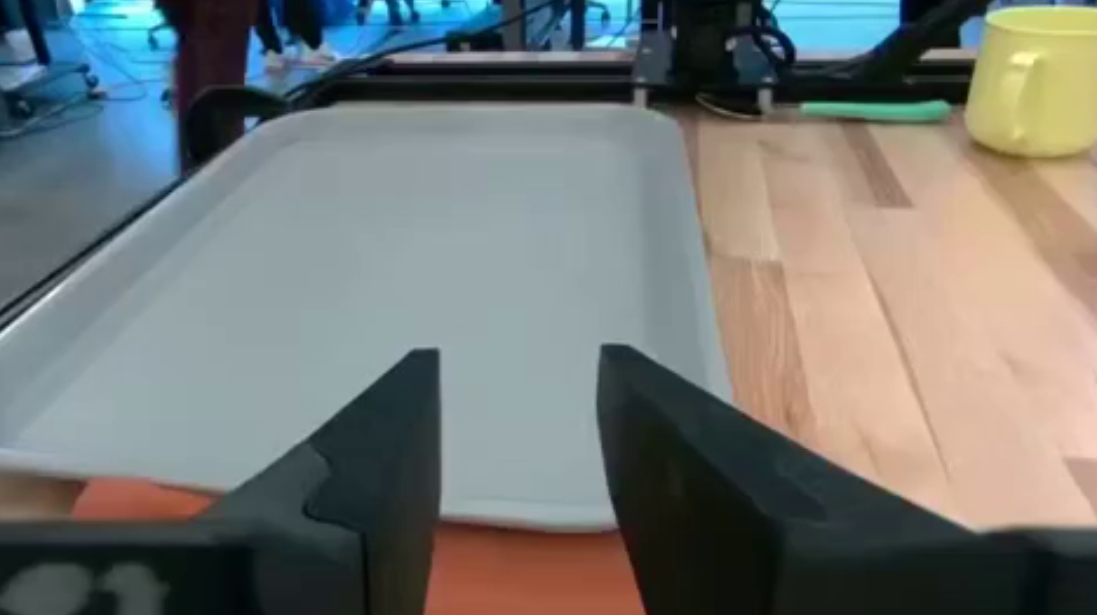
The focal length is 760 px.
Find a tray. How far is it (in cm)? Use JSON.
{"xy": [475, 231], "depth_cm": 49.2}
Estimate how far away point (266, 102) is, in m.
0.686
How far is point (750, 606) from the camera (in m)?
0.064
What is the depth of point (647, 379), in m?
0.093
